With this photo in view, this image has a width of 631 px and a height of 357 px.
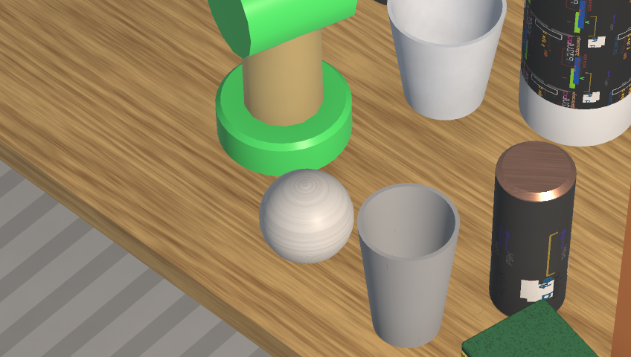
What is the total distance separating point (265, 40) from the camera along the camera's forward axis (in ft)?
5.60

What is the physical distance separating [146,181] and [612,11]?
359mm

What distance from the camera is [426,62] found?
179.0 centimetres

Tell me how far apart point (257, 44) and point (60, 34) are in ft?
0.85

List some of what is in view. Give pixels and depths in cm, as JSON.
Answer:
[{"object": "can", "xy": [531, 226], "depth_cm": 164.0}, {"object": "cup", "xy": [446, 68], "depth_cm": 179.2}]

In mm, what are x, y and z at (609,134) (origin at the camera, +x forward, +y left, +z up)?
(1825, -215, 32)

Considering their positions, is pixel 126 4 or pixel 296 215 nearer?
pixel 296 215

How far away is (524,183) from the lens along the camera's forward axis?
1.63 metres

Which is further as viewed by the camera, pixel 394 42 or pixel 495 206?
pixel 394 42

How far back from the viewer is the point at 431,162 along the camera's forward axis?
1819 millimetres

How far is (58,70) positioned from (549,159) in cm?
43.3

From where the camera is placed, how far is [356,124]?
1846mm

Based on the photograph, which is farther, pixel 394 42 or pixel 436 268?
pixel 394 42

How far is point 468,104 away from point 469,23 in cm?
6.2

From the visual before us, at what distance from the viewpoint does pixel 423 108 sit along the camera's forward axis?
1842 millimetres

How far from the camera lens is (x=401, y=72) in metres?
1.83

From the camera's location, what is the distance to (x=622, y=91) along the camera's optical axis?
5.895 feet

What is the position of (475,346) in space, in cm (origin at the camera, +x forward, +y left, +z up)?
(166.1, -10.7, -11.2)
